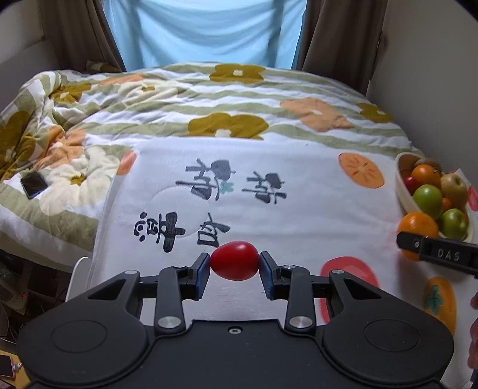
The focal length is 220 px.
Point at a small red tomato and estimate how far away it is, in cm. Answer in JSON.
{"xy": [234, 261], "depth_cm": 13.7}
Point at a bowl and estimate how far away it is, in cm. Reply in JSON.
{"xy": [405, 161], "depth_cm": 30.0}
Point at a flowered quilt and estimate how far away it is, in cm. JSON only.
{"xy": [73, 127], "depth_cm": 66.2}
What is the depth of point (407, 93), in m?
0.82
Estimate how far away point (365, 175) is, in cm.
29.8
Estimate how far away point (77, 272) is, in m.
0.14
